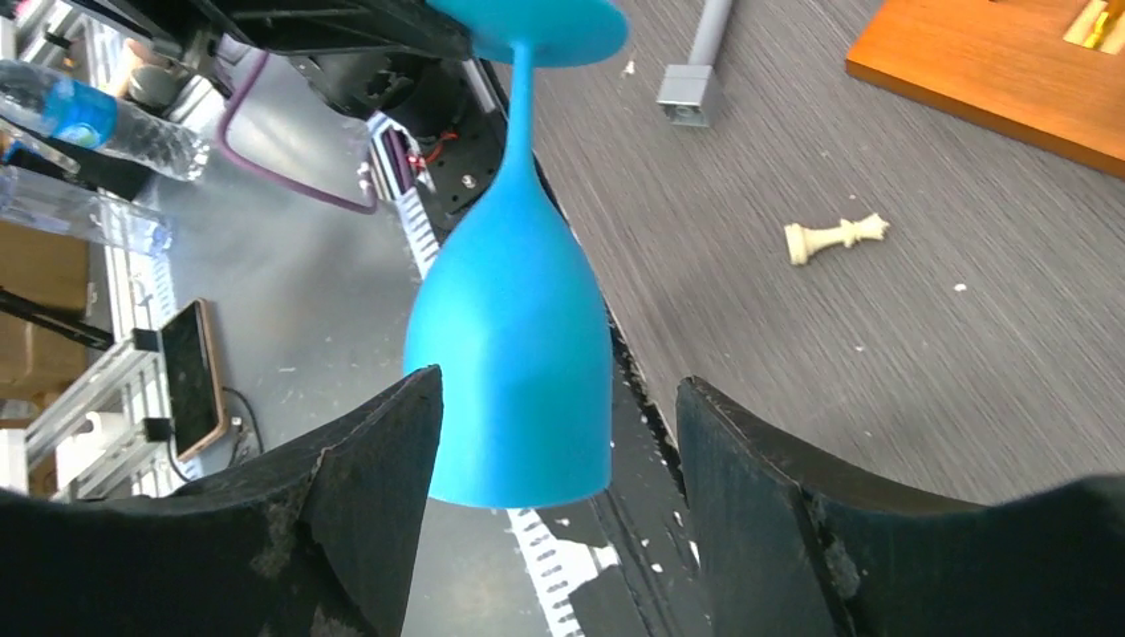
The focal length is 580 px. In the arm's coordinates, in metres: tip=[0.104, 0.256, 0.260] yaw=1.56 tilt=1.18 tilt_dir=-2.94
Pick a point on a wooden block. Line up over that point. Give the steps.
Wooden block: pixel (974, 56)
Where the gripper would land: (740, 433)
Error right in the image ≈ 0.149 m
Error up in the image ≈ 0.205 m
Image right, in the arm's axes = (cos(yaw), sin(yaw)) = (cos(1.56), sin(1.56)) = (0.011, 1.000)
Image up, in the arm's axes = (-sin(yaw), cos(yaw)) = (-1.000, 0.011)
Move = error right × image right + error up × image up = 0.149 × (0.011, 1.000) + 0.205 × (-1.000, 0.011) = (-0.203, 0.151) m
Target = tip + move = (0.104, 0.256) + (-0.203, 0.151) = (-0.099, 0.407) m
Distance to move = √((-0.203)² + 0.151²) = 0.253 m
Lined up before the move (within 0.02 m)? 0.253 ≥ 0.02, so no
